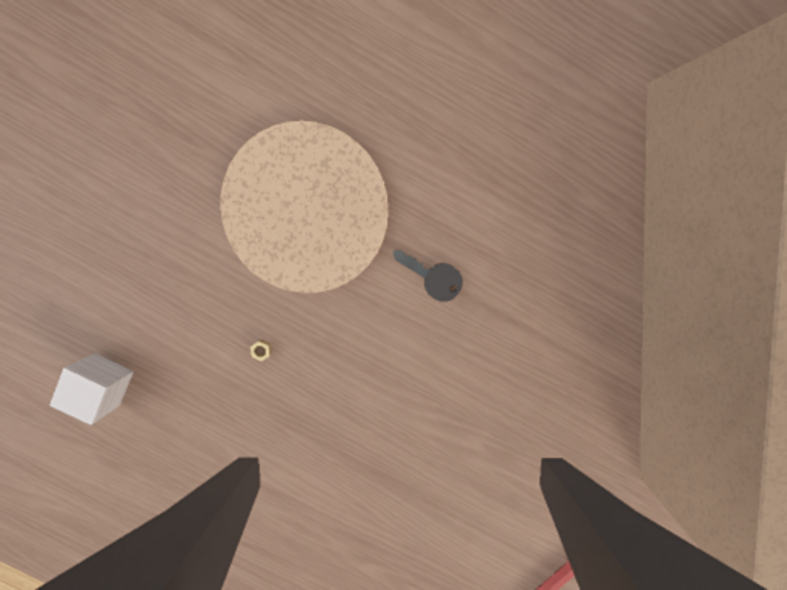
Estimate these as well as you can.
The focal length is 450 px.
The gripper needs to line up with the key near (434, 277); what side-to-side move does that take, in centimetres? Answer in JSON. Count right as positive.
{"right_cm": 1.8}

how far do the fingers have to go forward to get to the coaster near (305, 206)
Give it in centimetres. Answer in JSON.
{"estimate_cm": 10.9}

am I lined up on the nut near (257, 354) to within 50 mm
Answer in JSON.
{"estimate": false}

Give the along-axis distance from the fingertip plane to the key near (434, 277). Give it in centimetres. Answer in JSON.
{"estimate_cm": 10.7}

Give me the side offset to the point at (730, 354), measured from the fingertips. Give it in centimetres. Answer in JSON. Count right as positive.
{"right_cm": 12.5}

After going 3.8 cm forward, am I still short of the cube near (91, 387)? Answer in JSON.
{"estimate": true}

